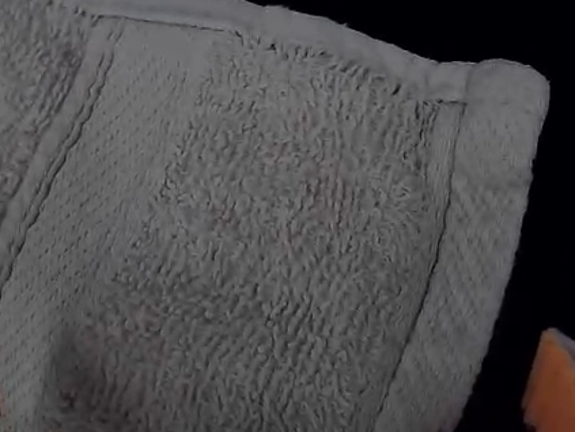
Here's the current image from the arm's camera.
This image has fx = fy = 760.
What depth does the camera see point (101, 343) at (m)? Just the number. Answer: 0.123
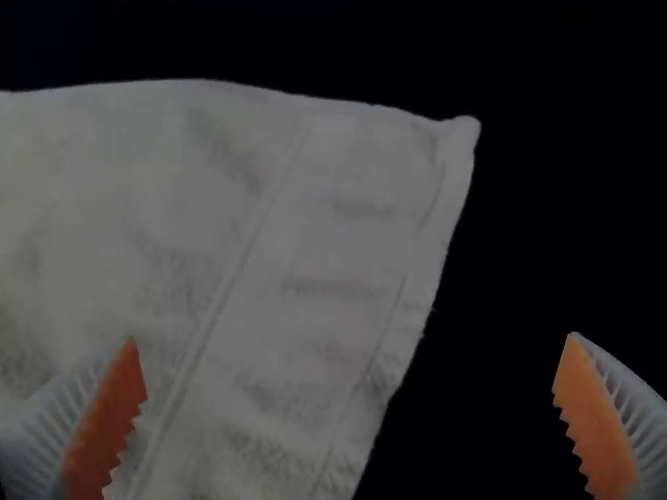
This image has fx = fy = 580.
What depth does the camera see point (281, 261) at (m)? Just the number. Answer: 0.246
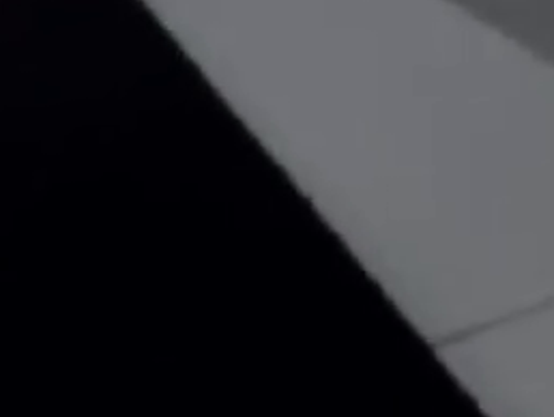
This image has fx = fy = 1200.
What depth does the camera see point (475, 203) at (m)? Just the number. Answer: 0.532
